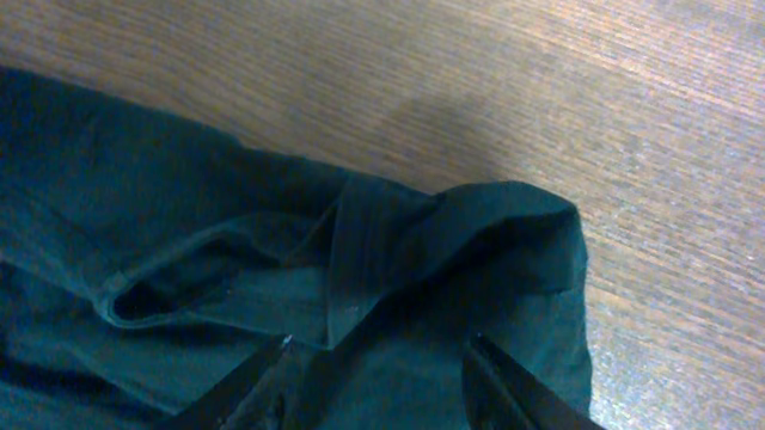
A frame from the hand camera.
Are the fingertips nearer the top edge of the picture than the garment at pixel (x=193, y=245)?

no

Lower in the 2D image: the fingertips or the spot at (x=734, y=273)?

the fingertips

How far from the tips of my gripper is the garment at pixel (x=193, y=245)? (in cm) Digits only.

10

